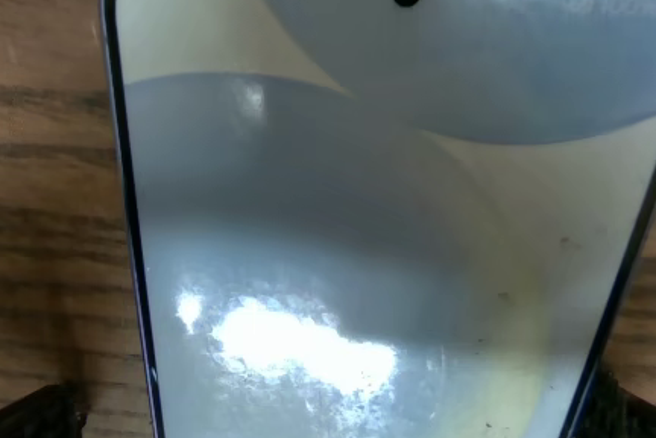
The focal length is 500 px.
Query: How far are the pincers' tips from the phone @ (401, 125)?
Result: 6 cm
